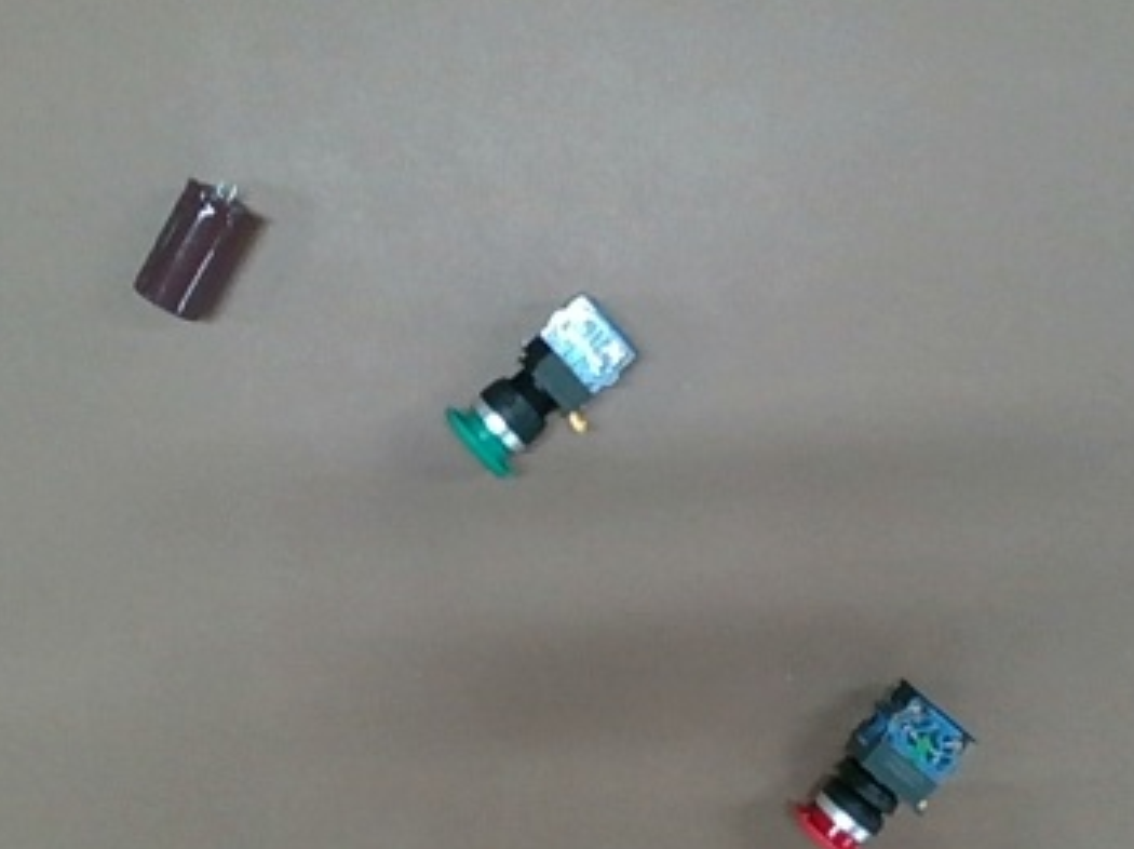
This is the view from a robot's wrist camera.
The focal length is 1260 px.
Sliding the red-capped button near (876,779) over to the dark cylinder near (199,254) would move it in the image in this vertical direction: up.
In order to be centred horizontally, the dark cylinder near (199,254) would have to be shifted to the right.
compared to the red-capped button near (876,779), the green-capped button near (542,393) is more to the left in this shot.
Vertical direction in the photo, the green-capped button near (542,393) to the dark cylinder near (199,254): up.
